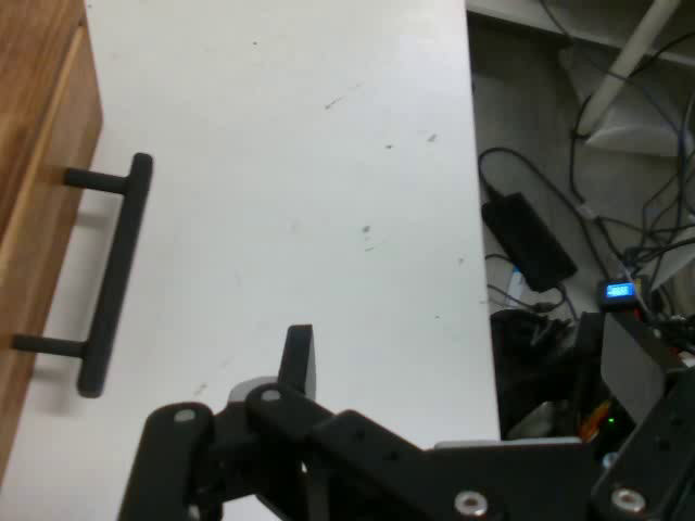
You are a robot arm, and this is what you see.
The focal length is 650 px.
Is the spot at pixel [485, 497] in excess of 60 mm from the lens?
Yes
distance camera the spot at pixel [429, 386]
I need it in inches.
19.7 in
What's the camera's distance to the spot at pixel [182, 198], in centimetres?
53.9 cm
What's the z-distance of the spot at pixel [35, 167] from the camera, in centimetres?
39.0 cm
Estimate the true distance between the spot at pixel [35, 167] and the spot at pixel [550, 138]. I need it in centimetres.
137.4 cm
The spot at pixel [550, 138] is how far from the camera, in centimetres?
157.0 cm
